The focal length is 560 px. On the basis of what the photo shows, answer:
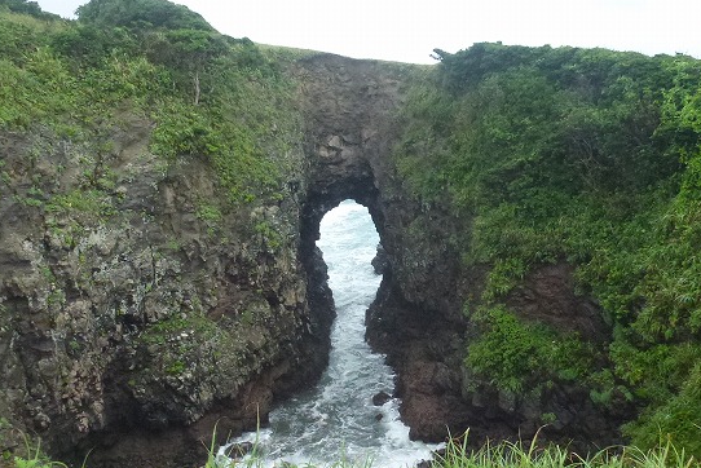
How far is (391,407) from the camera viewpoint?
19431 millimetres

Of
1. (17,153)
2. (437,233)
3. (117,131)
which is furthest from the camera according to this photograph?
(437,233)

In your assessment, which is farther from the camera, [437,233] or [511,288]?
[437,233]

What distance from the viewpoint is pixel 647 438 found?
11.4 meters

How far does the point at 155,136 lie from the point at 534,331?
41.5 feet

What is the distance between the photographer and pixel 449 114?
22.0m

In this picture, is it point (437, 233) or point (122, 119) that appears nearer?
point (122, 119)

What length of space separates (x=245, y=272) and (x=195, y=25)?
36.0 ft

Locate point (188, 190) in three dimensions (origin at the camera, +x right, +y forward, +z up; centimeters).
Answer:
(-504, 1727, 133)

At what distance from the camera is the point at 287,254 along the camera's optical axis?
19.6 m

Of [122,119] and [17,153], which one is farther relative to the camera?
[122,119]

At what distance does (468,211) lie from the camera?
61.9 ft

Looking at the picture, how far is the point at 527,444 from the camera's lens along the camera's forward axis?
1523 cm

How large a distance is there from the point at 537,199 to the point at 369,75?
39.8ft

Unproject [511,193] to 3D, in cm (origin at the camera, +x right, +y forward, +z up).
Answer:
(513, 1785, 128)

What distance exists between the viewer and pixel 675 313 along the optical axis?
41.2 feet

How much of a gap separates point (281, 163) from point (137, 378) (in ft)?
30.7

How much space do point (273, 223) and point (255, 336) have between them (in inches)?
157

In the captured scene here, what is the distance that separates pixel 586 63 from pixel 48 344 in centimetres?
1749

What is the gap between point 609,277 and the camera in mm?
14548

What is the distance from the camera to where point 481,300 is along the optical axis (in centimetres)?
1714

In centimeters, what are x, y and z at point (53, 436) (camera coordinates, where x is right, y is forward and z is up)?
(-734, 1342, -501)

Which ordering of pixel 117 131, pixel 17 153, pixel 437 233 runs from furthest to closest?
pixel 437 233 → pixel 117 131 → pixel 17 153
